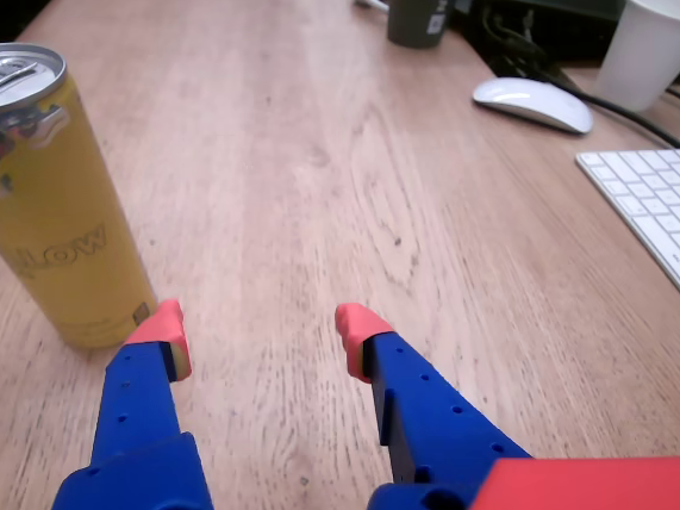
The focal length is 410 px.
How far would I have to move to get from the yellow can near (51, 205) to the surface at (95, 221) in a straight line (centimeters)?
Answer:
2.0 centimetres.
Check which of the surface at (95, 221) and the surface at (575, 451) is farther from the camera.
[A] the surface at (95, 221) [B] the surface at (575, 451)
Answer:
B
Please determine how far apart the surface at (575, 451) and the surface at (43, 504) are.
[A] 25.1 centimetres [B] 45.4 centimetres [C] 13.8 centimetres
Answer:
A
The surface at (85, 187) from the surface at (559, 8), distance?
[A] 27.7 centimetres [B] 57.4 centimetres
Answer:
B
What's the range from the camera to the yellow can near (51, 205)?
[A] 7.2 centimetres [B] 3.3 centimetres [C] 1.6 centimetres [D] 15.4 centimetres
Answer:
D
What's the depth of the surface at (49, 278) in this frame?
[A] 30.1 centimetres [B] 10.0 centimetres [C] 17.3 centimetres
Answer:
C
